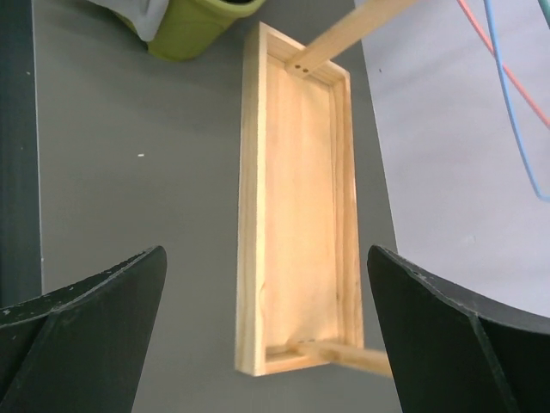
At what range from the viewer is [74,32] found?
0.438m

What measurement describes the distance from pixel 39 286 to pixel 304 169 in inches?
17.98

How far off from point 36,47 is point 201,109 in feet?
0.724

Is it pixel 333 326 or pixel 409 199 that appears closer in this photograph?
pixel 333 326

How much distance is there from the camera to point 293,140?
2.124ft

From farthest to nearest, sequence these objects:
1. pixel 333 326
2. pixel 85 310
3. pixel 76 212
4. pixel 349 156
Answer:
pixel 349 156 → pixel 333 326 → pixel 76 212 → pixel 85 310

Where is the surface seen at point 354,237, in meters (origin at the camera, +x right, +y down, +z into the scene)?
(0.152, 0.055, 0.645)

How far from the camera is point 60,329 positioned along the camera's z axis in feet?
0.247

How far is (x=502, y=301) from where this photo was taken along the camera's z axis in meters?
0.639

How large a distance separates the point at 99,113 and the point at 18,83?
0.088 metres

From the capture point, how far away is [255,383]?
1.673ft

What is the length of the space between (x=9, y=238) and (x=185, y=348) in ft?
0.810

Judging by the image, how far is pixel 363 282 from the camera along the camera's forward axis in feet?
2.302

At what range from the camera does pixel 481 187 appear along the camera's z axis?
26.08 inches

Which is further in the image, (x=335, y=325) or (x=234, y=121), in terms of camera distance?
(x=335, y=325)

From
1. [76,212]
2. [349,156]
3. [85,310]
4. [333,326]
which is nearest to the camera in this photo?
[85,310]

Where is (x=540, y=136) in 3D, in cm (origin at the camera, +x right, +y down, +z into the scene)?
(46.9, -12.8, 58.7)

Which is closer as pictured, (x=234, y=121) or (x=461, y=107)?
(x=234, y=121)

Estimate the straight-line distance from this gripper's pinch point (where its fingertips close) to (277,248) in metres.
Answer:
0.431

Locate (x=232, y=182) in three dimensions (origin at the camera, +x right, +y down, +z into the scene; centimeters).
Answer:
(-6.9, -4.3, 54.9)

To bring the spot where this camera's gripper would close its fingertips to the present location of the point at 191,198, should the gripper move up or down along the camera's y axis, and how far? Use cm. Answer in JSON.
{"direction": "up", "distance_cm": 3.6}

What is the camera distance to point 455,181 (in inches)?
27.67

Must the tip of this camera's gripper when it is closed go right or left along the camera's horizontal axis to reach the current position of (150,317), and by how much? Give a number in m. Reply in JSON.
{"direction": "left", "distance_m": 0.045}

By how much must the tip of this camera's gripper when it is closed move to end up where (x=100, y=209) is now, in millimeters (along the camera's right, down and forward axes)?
(-216, -20, 271)

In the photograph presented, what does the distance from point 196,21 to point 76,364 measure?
425 mm

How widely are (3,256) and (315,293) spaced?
45.7 cm

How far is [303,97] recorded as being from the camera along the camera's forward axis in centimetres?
68.8
